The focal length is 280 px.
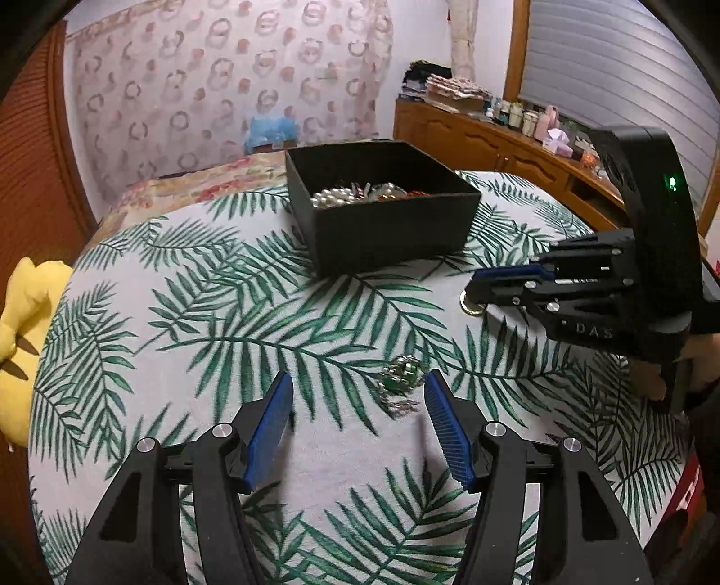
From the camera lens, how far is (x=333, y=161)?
244mm

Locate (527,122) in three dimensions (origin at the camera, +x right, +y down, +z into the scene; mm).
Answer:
(989, -1082, 1135)

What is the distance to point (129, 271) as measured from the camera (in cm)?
19.0

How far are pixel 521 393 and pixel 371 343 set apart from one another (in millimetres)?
98

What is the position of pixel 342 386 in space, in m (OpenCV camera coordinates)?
(-0.009, 0.042, 0.142)

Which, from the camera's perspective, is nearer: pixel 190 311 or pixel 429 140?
pixel 190 311

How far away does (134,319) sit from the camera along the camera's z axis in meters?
0.157

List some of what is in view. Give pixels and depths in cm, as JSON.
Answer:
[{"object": "brooch", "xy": [401, 376], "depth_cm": 14.6}]

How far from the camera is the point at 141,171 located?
1.339 meters

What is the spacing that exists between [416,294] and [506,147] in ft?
4.710

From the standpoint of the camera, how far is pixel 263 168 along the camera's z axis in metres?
1.059

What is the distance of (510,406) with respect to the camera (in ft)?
0.444

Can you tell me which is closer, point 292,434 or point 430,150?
point 292,434

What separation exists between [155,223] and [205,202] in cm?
6.5

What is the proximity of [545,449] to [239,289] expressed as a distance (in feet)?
0.639

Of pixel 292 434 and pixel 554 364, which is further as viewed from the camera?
pixel 554 364

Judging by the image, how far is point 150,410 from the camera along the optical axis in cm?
11.8

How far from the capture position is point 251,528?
0.088 metres
